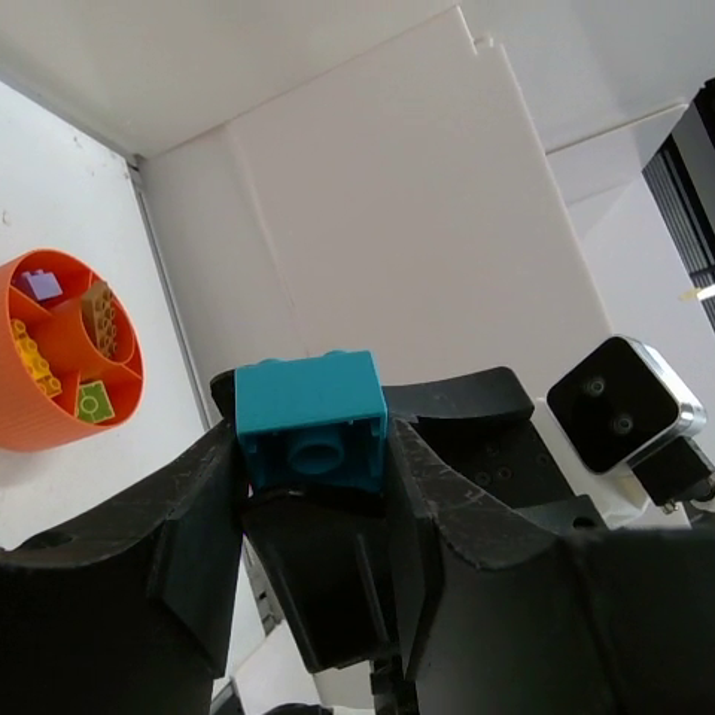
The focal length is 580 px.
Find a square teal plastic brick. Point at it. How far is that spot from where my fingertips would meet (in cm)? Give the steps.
Where the fingertips would meet: at (313, 429), depth ~ 14.9 cm
Square teal plastic brick: at (313, 413), depth ~ 12.5 cm
Forward = object depth - fingertip depth = 12.5 - 14.9 = -2.4 cm
Right of the fingertips ~ 0.1 cm
Down from the fingertips ~ -0.6 cm
Distance = sqrt(forward**2 + right**2 + down**2) = sqrt((-2.4)**2 + 0.1**2 + (-0.6)**2) = 2.5 cm
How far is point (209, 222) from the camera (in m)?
0.898
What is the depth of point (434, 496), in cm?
9.1
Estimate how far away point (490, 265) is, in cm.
79.3
